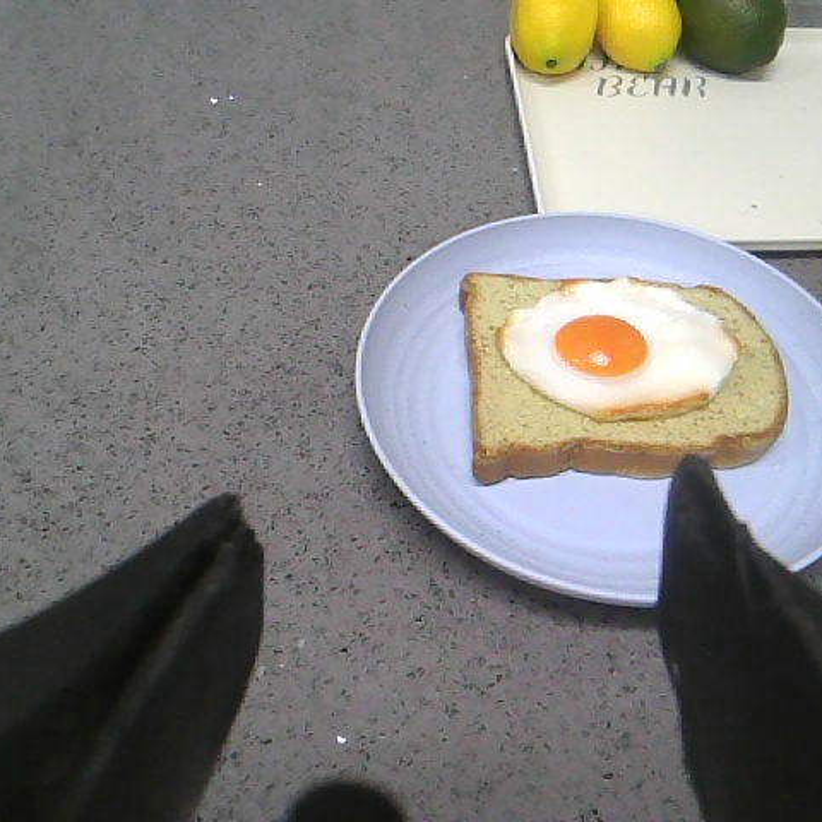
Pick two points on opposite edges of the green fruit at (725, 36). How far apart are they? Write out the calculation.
Actual size ~ 6.8 cm
Edge pixels: (682, 36), (783, 36)
Size in pixels = 783 - 682 = 101 px
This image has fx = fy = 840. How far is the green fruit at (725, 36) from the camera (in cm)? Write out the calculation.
Distance from the camera = focal length * actual size / size in pixels = 840 * 6.8 / 101 = 56.6 cm
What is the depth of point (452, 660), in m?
0.30
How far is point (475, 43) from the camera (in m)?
0.64
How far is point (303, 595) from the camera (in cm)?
31.8
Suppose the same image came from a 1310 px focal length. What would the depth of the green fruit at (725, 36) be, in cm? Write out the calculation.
Distance from the camera = focal length * actual size / size in pixels = 1310 * 6.8 / 101 = 88.2 cm
